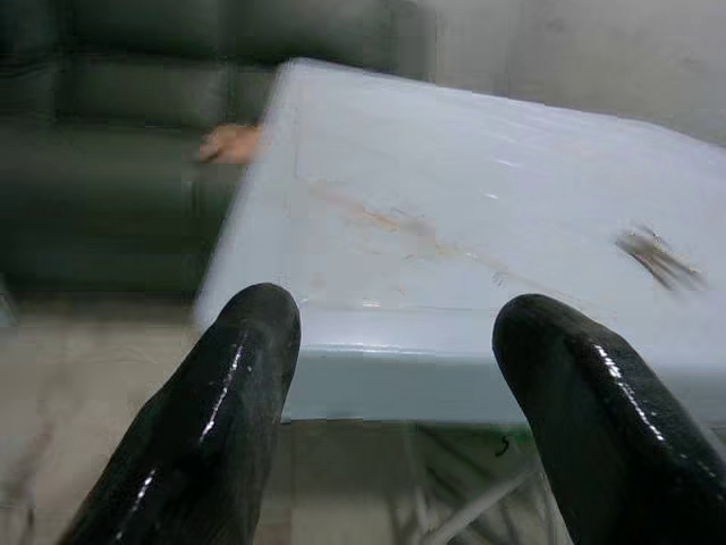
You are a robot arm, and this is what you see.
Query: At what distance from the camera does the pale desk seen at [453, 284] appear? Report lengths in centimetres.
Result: 24.9 cm
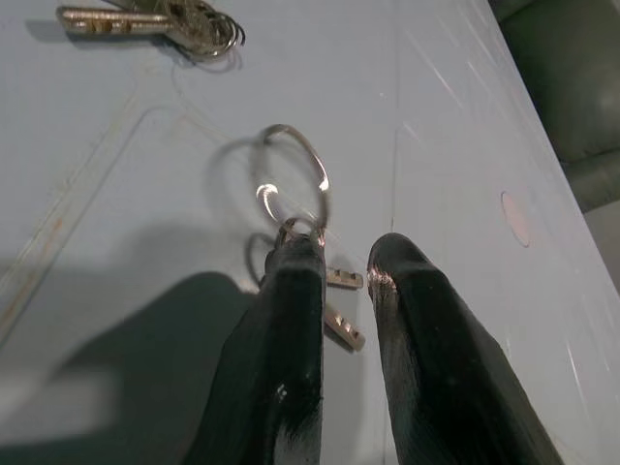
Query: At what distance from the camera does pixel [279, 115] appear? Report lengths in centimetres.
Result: 15.8 cm
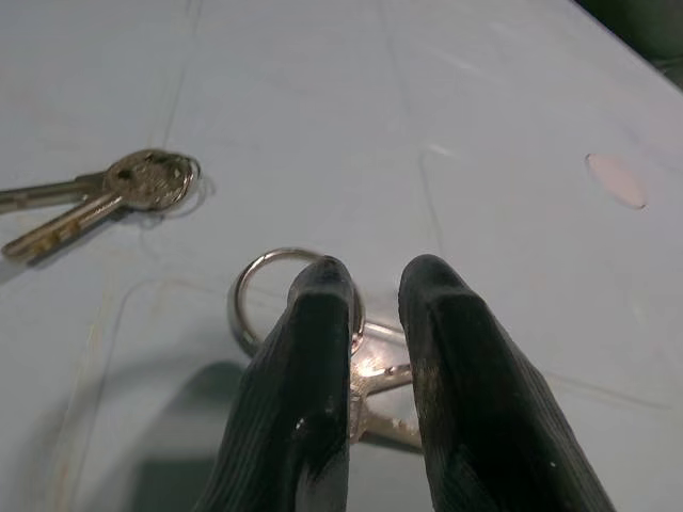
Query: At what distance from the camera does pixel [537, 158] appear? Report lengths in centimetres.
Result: 24.2 cm
